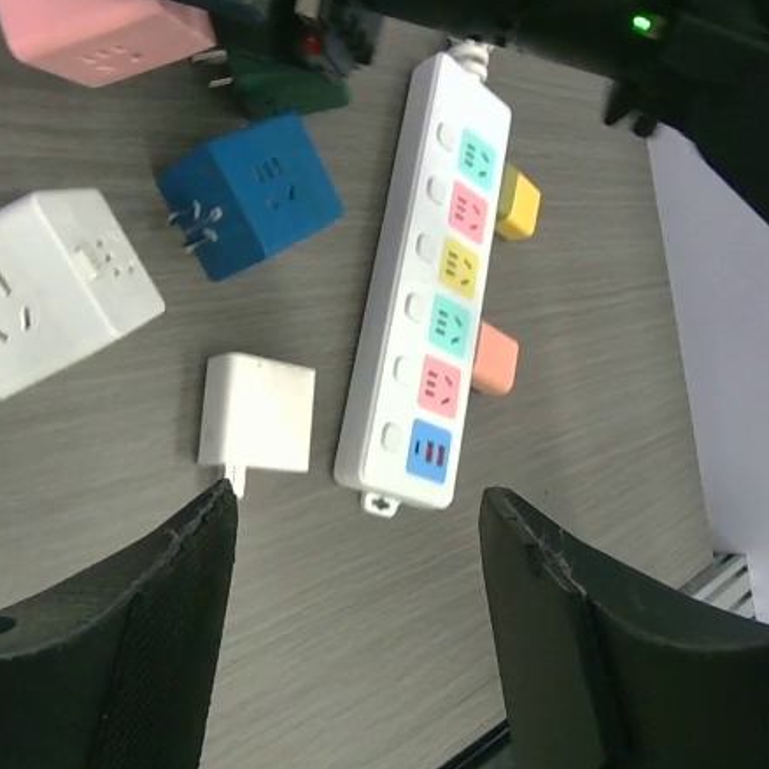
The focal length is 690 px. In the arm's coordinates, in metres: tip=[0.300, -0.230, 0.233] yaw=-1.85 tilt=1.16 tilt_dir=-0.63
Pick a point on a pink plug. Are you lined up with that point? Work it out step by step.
Pink plug: at (93, 37)
Where the gripper would land if lowered vertically: (65, 510)
Gap right in the picture ≈ -0.031 m (measured in the arm's xy plane; from this camera angle, the point appears right of the landing spot)
Gap up in the picture ≈ 0.169 m
Picture right, in the arm's axes = (cos(yaw), sin(yaw)) = (cos(-1.85), sin(-1.85)) = (-0.276, -0.961)
Picture up, in the arm's axes = (-sin(yaw), cos(yaw)) = (0.961, -0.276)
Move = gap right × picture right + gap up × picture up = -0.031 × (-0.276, -0.961) + 0.169 × (0.961, -0.276) = (0.171, -0.017) m
Goal = tip + move = (0.300, -0.230) + (0.171, -0.017) = (0.471, -0.247) m
Distance to move = √(0.171² + (-0.017)²) = 0.172 m
Lined up (within 0.02 m)? 0.172 ≥ 0.02, so no
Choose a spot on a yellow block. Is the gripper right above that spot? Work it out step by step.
Yellow block: at (519, 209)
Where the gripper would land if lowered vertically: (65, 510)
Gap right in the picture ≈ 0.293 m
Gap up in the picture ≈ 0.226 m
Picture right, in the arm's axes = (cos(yaw), sin(yaw)) = (cos(-1.85), sin(-1.85)) = (-0.276, -0.961)
Picture up, in the arm's axes = (-sin(yaw), cos(yaw)) = (0.961, -0.276)
Move = gap right × picture right + gap up × picture up = 0.293 × (-0.276, -0.961) + 0.226 × (0.961, -0.276) = (0.136, -0.344) m
Goal = tip + move = (0.300, -0.230) + (0.136, -0.344) = (0.436, -0.574) m
Distance to move = √(0.136² + (-0.344)²) = 0.370 m
Lined up (within 0.02 m)? 0.370 ≥ 0.02, so no
